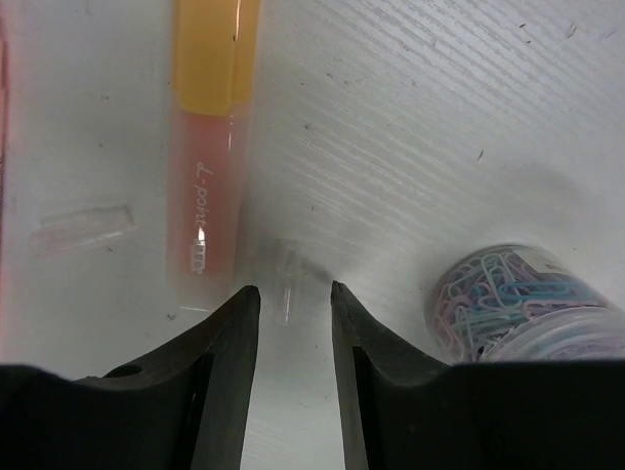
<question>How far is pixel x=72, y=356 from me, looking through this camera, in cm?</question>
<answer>16.5 centimetres</answer>
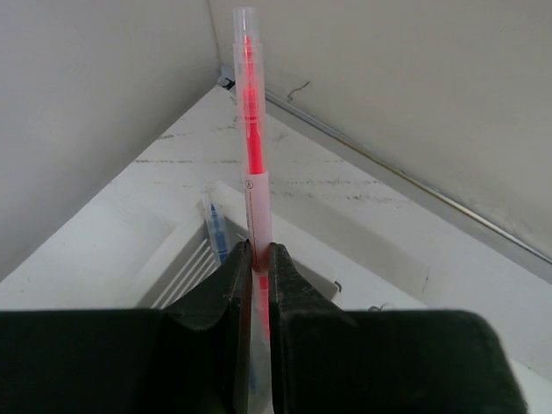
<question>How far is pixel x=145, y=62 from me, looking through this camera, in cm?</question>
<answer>33.8 centimetres</answer>
